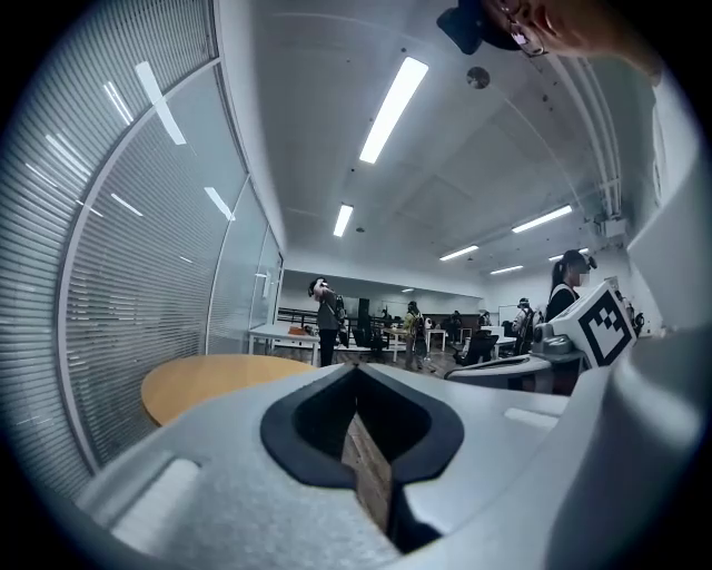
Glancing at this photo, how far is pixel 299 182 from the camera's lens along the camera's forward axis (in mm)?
3095

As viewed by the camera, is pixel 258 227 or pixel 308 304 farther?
pixel 308 304

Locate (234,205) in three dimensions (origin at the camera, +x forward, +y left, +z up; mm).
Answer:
(1267, 1121, 707)

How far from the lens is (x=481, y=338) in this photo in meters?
2.265

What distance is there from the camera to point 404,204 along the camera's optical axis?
3738 mm

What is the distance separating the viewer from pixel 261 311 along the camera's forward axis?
2.744m

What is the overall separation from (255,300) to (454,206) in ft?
15.001

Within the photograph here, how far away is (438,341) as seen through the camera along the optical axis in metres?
5.770

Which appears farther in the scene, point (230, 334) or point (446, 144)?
point (446, 144)

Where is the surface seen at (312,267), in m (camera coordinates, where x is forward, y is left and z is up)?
(4.682, 1.253, 0.410)

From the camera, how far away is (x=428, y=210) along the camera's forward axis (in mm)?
3844

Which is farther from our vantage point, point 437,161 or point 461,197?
point 461,197

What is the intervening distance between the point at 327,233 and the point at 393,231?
6.505 ft

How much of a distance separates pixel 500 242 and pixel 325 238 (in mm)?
5775

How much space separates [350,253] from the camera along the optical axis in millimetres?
5012

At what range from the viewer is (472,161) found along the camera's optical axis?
2222 mm

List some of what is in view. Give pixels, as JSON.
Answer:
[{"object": "table", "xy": [201, 381]}]

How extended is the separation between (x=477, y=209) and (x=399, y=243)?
8.529ft
